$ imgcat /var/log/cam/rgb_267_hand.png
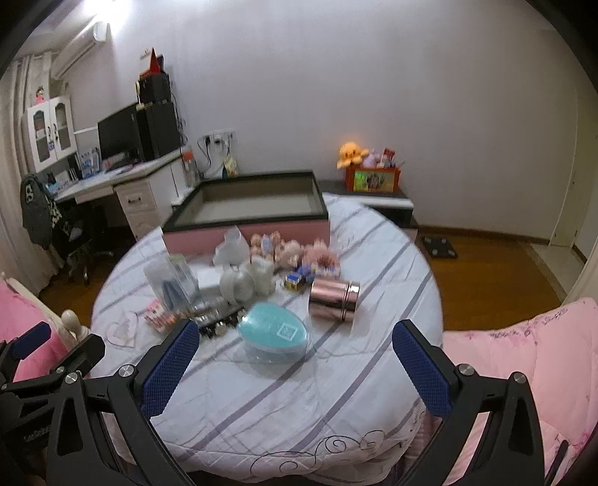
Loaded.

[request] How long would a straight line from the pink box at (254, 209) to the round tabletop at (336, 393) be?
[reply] about 39.8 centimetres
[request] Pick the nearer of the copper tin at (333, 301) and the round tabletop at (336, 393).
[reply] the round tabletop
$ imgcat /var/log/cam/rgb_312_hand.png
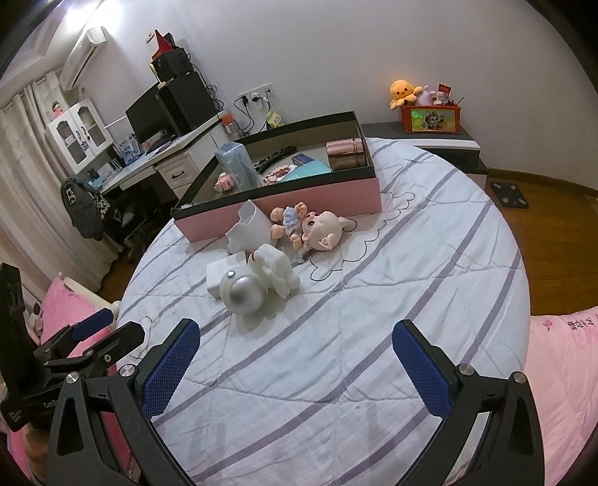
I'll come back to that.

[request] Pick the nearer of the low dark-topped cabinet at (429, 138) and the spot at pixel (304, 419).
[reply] the spot at pixel (304, 419)
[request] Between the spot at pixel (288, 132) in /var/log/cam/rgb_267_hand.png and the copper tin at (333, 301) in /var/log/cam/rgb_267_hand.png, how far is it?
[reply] about 140.8 centimetres
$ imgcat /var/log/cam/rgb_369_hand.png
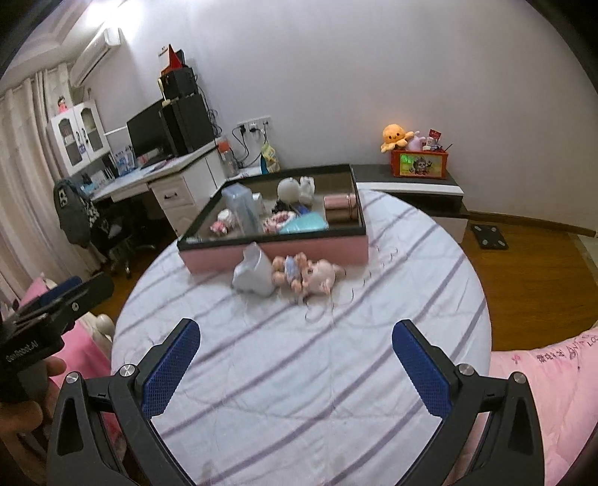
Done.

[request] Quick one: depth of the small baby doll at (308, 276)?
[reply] about 26.9 centimetres
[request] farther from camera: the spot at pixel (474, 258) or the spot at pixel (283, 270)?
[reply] the spot at pixel (474, 258)
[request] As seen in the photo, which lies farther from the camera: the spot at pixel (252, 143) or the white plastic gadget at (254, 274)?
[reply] the spot at pixel (252, 143)
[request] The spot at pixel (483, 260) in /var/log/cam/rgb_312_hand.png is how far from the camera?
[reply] about 16.3 centimetres
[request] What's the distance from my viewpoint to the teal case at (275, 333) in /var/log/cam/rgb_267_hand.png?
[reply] about 21.1 centimetres
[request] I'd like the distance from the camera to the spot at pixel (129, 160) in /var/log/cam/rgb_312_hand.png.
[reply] about 175.5 centimetres
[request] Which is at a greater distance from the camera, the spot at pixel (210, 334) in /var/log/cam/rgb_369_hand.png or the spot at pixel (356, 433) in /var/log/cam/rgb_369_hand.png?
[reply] the spot at pixel (210, 334) in /var/log/cam/rgb_369_hand.png
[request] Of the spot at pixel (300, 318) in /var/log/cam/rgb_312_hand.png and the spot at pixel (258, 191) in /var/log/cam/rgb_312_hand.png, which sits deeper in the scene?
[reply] the spot at pixel (258, 191) in /var/log/cam/rgb_312_hand.png
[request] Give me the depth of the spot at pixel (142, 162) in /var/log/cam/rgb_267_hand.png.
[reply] about 117.8 centimetres
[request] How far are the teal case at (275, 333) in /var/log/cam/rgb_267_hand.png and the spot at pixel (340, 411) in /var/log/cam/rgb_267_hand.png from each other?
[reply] about 9.8 centimetres
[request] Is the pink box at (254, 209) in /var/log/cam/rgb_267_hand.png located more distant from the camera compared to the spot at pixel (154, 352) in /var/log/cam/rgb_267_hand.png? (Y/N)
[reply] Y
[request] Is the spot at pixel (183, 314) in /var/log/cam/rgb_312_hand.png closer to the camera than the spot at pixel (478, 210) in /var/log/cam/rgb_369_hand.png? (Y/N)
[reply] Y
